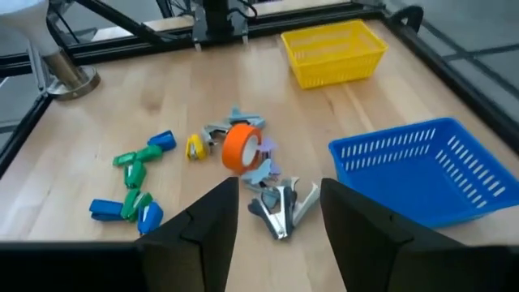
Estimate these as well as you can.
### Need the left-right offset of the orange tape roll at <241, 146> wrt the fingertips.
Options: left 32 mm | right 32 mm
left 32 mm

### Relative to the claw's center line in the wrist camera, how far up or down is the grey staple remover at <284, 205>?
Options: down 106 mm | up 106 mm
down 106 mm

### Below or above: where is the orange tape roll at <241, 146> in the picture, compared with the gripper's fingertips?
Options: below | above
above

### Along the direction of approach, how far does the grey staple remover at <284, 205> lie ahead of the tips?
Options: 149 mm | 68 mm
149 mm

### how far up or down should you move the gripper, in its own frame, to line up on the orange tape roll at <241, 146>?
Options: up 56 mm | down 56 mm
down 56 mm

